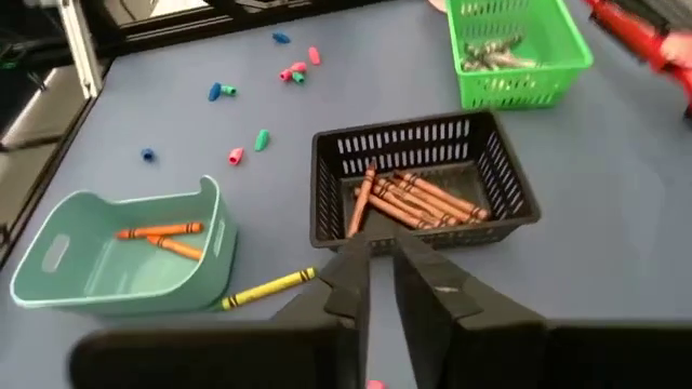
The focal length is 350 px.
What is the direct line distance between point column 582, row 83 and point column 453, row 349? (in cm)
The distance is about 40.4 centimetres.
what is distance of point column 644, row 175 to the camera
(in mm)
Somewhere near 289 millimetres.
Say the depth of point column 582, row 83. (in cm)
It's about 36.2 centimetres away.
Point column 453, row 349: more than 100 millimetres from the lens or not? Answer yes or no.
no
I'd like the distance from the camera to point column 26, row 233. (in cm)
Looks like 37.4 centimetres.
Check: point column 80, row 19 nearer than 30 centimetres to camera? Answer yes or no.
no
